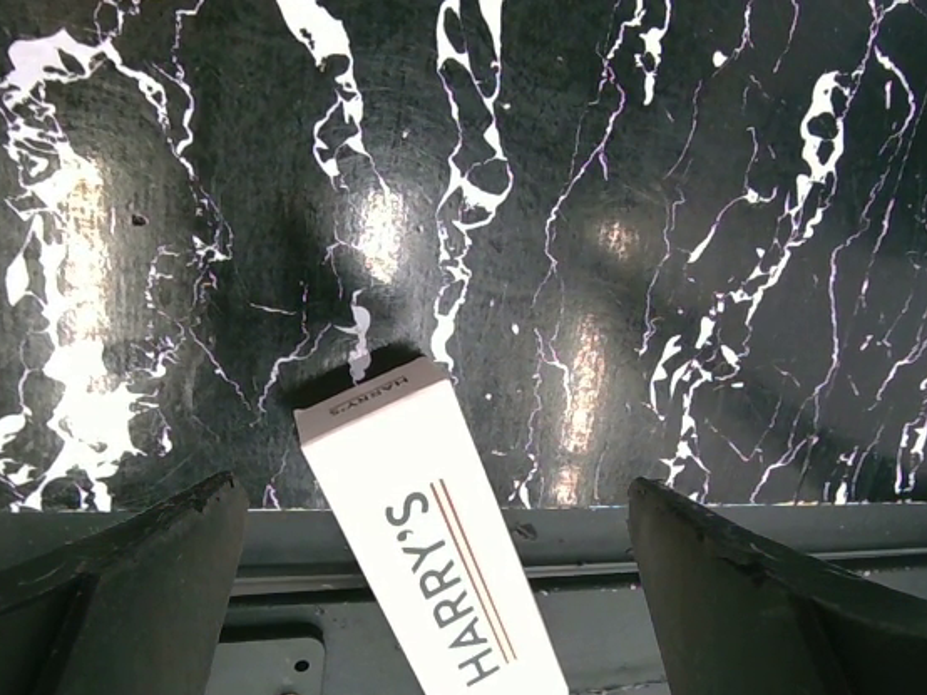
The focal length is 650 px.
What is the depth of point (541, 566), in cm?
32.0
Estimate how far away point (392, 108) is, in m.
0.227
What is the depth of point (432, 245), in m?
0.246
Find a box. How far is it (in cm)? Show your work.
Location: (389, 447)
Endpoints: (371, 588), (505, 530)
Size in the image = sqrt((505 - 371)^2 + (588 - 530)^2) = 146 px
Physical size: about 5.6 cm
Distance from the camera = focal length * physical size / size in the image = 650 * 5.6 / 146 = 24.9 cm
